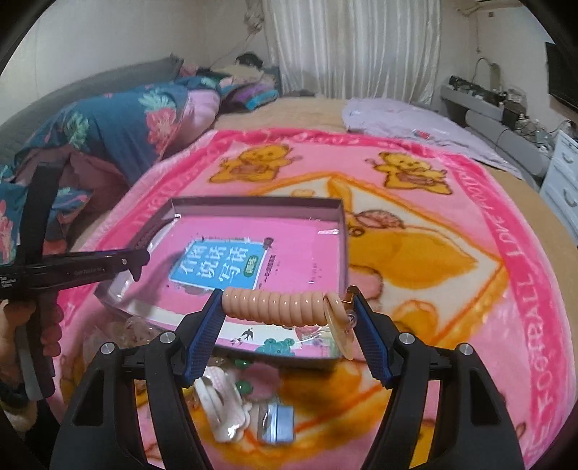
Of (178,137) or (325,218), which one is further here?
(178,137)

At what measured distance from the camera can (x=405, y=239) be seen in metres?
0.289

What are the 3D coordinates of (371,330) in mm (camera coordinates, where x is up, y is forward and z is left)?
(-36, 75, -32)

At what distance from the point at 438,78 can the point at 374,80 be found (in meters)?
0.877

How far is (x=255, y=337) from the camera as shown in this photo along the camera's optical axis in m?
0.202

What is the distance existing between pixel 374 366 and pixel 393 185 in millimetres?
409

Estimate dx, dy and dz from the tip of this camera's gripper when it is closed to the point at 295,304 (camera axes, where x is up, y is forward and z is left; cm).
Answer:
(0.2, -1.8, -0.3)

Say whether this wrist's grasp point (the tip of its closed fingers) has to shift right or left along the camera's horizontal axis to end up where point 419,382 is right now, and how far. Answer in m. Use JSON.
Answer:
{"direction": "right", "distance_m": 0.037}

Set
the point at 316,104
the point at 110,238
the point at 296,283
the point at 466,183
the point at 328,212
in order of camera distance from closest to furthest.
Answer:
the point at 296,283
the point at 328,212
the point at 110,238
the point at 466,183
the point at 316,104

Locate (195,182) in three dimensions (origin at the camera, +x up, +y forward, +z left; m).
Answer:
(0.128, 0.473, 0.212)

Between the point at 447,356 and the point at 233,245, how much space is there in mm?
281

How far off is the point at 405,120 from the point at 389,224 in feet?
2.712

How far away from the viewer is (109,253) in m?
0.161

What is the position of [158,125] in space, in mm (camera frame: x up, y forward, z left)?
(307, 478, 352)

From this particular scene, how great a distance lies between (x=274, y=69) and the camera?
197.1 cm

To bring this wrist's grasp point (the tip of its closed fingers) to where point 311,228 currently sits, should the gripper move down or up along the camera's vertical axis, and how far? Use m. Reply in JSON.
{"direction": "up", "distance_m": 0.050}

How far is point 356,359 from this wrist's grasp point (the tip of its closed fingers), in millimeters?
114

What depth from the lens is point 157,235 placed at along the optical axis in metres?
0.340

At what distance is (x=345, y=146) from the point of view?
557mm

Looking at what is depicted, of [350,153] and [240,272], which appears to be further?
[350,153]

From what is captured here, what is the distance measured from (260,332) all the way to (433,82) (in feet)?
10.015

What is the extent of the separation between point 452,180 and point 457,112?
2401 mm

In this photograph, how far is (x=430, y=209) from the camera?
1.104 ft

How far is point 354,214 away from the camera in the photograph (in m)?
0.343

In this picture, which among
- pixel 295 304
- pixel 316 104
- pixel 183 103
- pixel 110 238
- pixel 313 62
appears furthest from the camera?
pixel 313 62

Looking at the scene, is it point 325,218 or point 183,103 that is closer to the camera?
point 325,218

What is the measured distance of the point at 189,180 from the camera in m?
0.485
